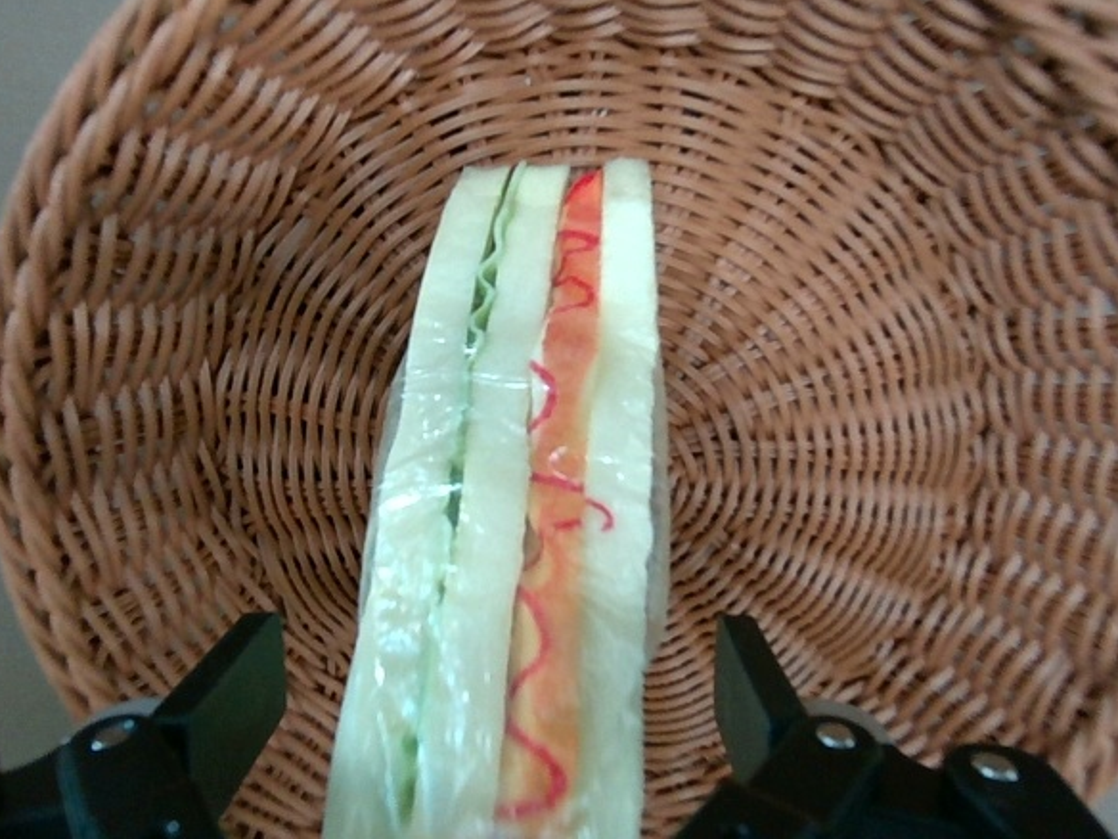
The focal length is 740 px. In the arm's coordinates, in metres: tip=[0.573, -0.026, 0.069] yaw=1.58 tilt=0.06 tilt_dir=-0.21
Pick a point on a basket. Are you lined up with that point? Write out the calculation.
Basket: pixel (896, 125)
Where the gripper would land: (505, 627)
Error right in the image ≈ 0.097 m
Error up in the image ≈ 0.109 m
Image right, in the arm's axes = (cos(yaw), sin(yaw)) = (cos(1.58), sin(1.58)) = (-0.009, 1.000)
Image up, in the arm's axes = (-sin(yaw), cos(yaw)) = (-1.000, -0.009)
Move = error right * image right + error up * image up = 0.097 * (-0.009, 1.000) + 0.109 * (-1.000, -0.009) = (-0.110, 0.096) m
Target = tip + move = (0.573, -0.026) + (-0.110, 0.096) = (0.463, 0.070) m
Distance to move = sqrt((-0.110)^2 + 0.096^2) = 0.146 m
Lined up (within 0.02 m)? 0.146 >= 0.02, so no
